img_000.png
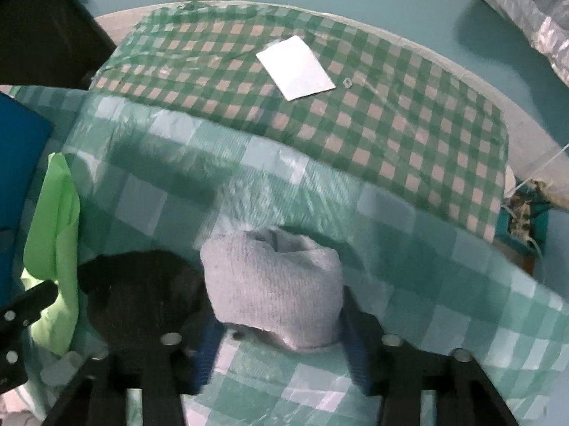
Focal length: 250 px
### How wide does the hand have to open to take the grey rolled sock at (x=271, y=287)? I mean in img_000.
5.7 cm

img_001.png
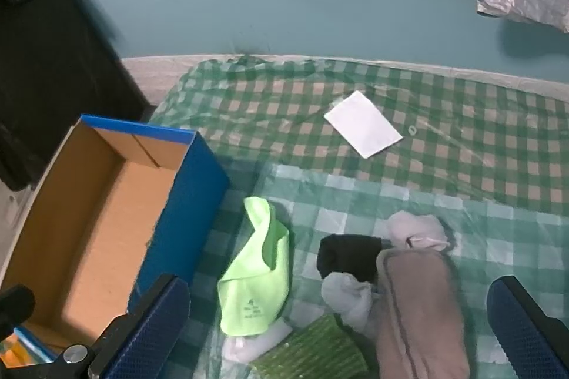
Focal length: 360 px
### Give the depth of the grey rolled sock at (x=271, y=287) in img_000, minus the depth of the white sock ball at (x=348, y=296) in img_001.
-25.2 cm

